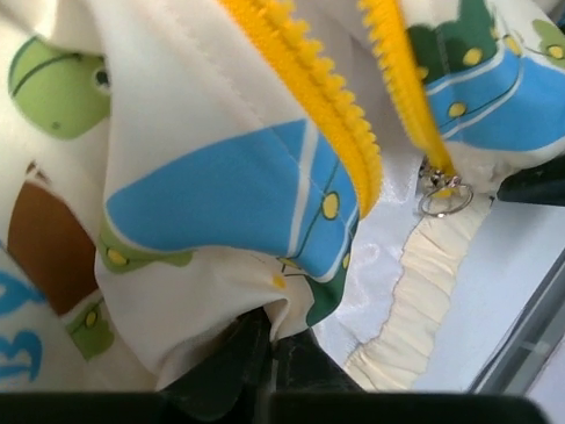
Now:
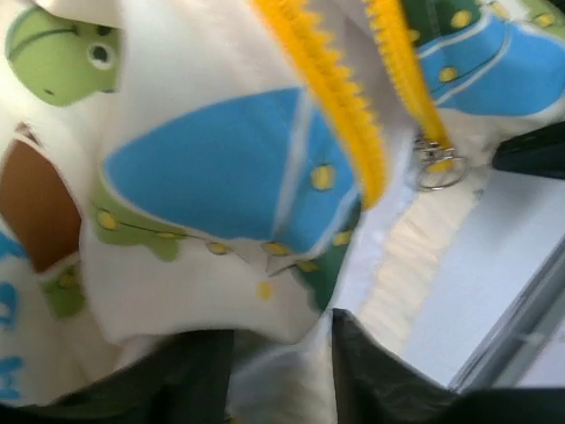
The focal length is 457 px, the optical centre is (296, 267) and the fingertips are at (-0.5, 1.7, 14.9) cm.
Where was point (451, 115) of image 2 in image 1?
[459, 147]
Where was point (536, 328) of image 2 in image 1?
[540, 336]
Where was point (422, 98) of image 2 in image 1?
[430, 132]
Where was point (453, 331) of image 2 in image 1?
[460, 345]
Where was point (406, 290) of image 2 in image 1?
[427, 305]
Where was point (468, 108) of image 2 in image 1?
[475, 142]
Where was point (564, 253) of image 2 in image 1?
out of view
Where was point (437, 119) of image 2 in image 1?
[444, 150]
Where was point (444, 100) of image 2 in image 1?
[452, 134]
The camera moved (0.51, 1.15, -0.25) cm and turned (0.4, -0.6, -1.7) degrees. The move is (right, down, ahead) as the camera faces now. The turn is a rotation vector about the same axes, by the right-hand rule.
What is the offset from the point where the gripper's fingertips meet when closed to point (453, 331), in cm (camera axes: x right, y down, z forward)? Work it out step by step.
Same point in image 1: (460, 345)
Lens distortion: small
Without the rotation = (460, 345) rotated by (-0.4, 0.6, 1.7) degrees = (463, 354)
Disparity in y = 354 - 331 = 23 px
Pixels from centre = 354 - 267 = 87 px
Depth = (focal length * move down - pixels from centre * move ahead) / disparity = (457 * 1.15 - 87 * (-0.25)) / 23 = (525.55 - (-21.75)) / 23 = 547.3 / 23 = 23.8 cm
Right of the camera = (x - centre x) * depth / focal length = (453 - 296) * 23.8 / 457 = 8.2 cm
Down from the camera = (y - centre y) * depth / focal length = (331 - 267) * 23.8 / 457 = 3.3 cm
Offset = (right, down, depth) - fingertips = (8.2, 3.3, 23.8) - (-0.5, 1.7, 14.9) = (8.7, 1.6, 8.9) cm
Between the fingers? no
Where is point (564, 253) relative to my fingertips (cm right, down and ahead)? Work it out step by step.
Same point in image 1: out of view, so can't triangulate
Depth by eye: about 27.0 cm
Right of the camera: about 16.0 cm
Down from the camera: about -0.8 cm
Offset = (right, down, depth) - fingertips = (16.0, -0.8, 27.0) - (-0.5, 1.7, 14.9) = (16.5, -2.5, 12.1) cm
Between the fingers? no
